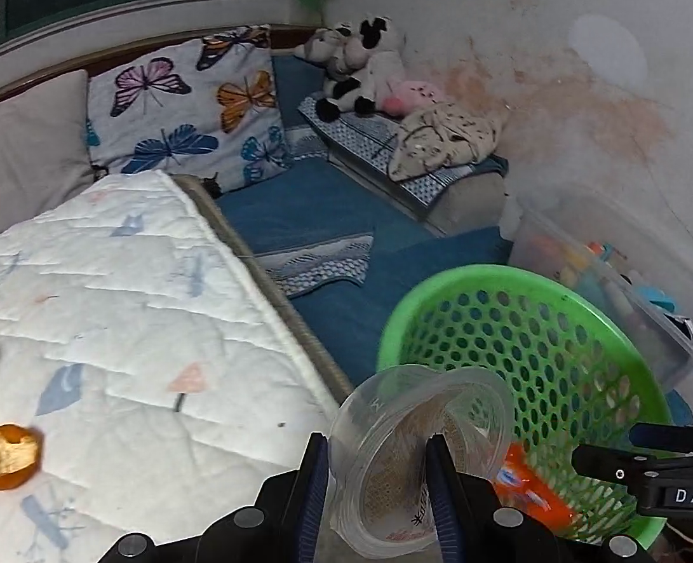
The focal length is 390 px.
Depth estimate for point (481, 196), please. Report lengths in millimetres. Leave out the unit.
924

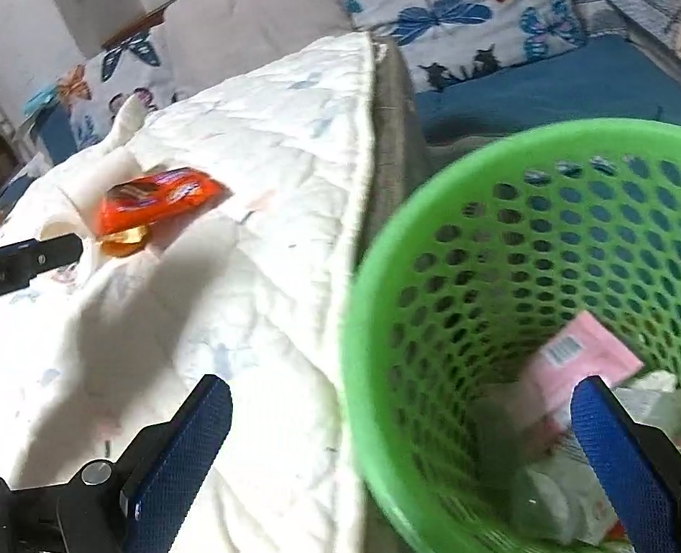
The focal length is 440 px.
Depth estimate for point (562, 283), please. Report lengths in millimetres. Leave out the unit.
313

